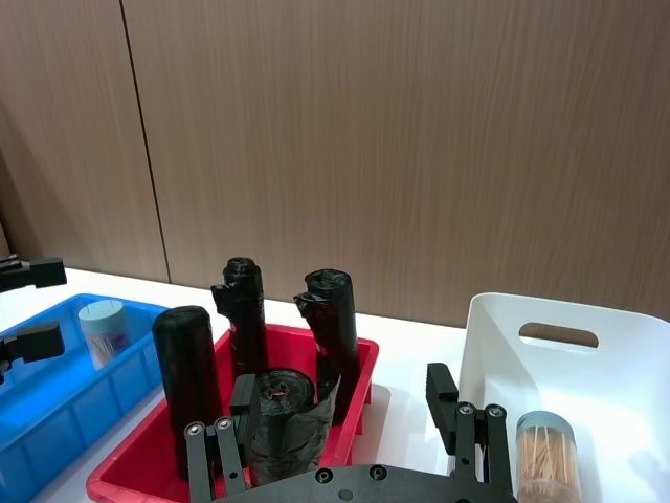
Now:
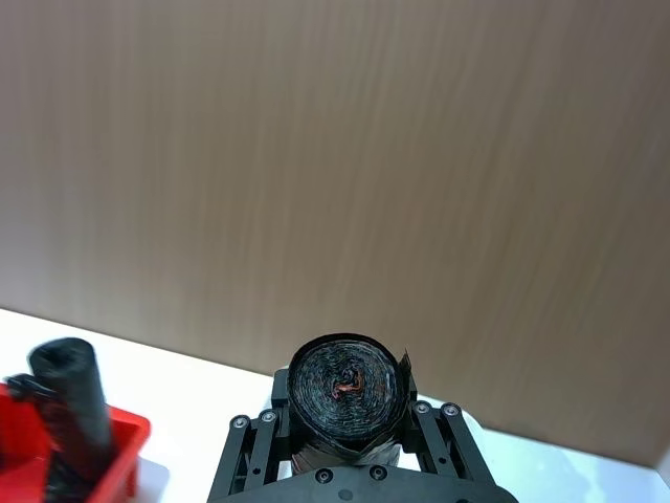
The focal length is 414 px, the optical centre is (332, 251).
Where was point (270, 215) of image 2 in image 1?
[436, 180]
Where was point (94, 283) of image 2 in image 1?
[292, 262]
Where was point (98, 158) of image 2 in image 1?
[292, 159]
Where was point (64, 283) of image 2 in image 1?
[268, 266]
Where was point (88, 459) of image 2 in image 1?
[346, 362]
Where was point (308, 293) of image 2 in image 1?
[475, 245]
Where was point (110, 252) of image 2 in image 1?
[303, 234]
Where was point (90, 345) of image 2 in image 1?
[343, 272]
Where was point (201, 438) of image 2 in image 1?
[404, 370]
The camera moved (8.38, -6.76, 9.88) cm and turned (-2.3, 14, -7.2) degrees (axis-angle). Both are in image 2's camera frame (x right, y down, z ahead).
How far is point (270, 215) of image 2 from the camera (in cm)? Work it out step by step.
Same point in image 1: (436, 180)
Lens distortion: small
Corrected for the turn = (436, 180) rotated by (2.3, -14, 7.2) degrees = (342, 172)
Shift in x = 342 - 270 = 72 px
Pixels from centre = 342 - 332 = 10 px
Depth = (focal length * move right - pixels from centre * move ahead) / shift = (414 * 8.38 - 10 * 9.88) / 72 = (3469.32 - 98.8) / 72 = 3370.52 / 72 = 46.8 cm
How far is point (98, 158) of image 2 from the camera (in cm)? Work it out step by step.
Same point in image 1: (292, 159)
Lens distortion: small
Corrected for the turn = (292, 159) rotated by (2.3, -14, 7.2) degrees = (199, 125)
Shift in x = 199 - 98 = 101 px
Pixels from centre = 199 - 332 = -133 px
Depth = (focal length * move right - pixels from centre * move ahead) / shift = (414 * 8.38 - (-133) * 9.88) / 101 = (3469.32 - (-1314.04)) / 101 = 4783.36 / 101 = 47.4 cm
